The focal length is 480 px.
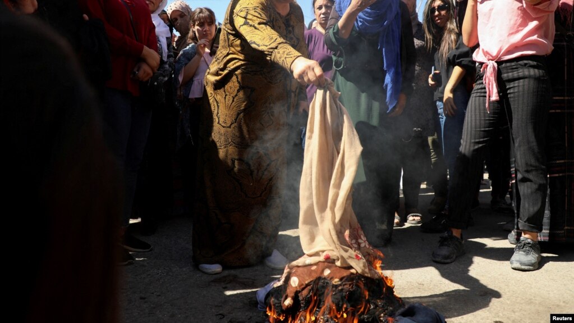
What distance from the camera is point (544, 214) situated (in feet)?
11.9

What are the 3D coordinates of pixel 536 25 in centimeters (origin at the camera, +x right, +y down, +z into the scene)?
(166, -91, 320)

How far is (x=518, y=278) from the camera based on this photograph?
3061 mm

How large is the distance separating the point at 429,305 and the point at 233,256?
1.39 m

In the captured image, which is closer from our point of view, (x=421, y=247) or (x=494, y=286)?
(x=494, y=286)

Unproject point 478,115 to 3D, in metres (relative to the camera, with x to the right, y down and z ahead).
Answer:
(1.38, -0.33, 3.46)

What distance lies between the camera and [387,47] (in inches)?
148

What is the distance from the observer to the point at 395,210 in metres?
4.46

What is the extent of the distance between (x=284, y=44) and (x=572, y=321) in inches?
80.0

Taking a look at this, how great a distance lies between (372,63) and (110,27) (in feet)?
6.50

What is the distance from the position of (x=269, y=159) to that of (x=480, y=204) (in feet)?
11.2

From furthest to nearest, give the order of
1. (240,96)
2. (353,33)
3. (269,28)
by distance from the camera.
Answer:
(353,33), (240,96), (269,28)

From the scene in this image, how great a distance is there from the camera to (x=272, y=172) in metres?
3.38

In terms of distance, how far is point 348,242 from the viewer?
237 cm

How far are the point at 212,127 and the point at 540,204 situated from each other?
7.61ft

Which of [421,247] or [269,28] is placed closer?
[269,28]

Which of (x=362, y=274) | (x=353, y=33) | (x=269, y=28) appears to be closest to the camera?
(x=362, y=274)

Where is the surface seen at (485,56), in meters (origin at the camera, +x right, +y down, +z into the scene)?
(1.41, -0.75, 3.41)

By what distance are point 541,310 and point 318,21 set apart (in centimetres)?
382

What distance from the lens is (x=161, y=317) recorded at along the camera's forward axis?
8.37 feet

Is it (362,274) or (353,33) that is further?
(353,33)

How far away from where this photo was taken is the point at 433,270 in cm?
326

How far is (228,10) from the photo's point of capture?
300 cm
